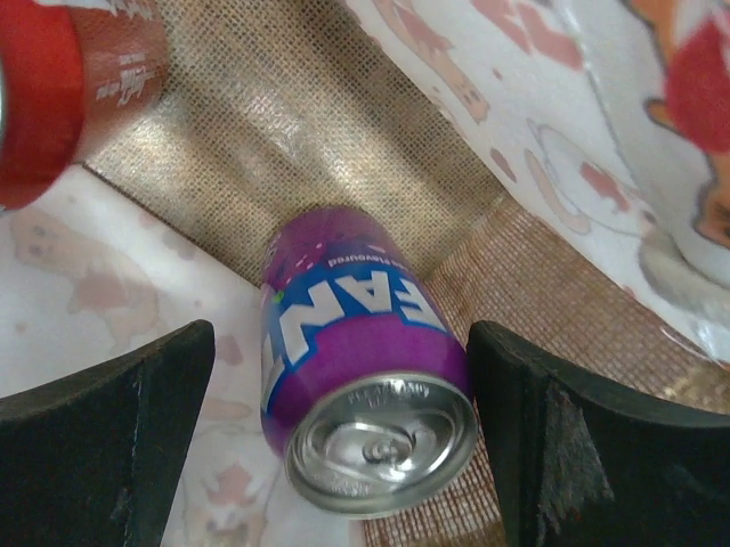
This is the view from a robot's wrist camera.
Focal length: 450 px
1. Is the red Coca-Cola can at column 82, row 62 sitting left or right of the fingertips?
Left
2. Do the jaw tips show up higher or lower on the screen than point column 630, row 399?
Higher
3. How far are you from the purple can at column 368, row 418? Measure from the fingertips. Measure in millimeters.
43 millimeters
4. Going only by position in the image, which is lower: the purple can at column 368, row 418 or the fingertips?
The purple can at column 368, row 418
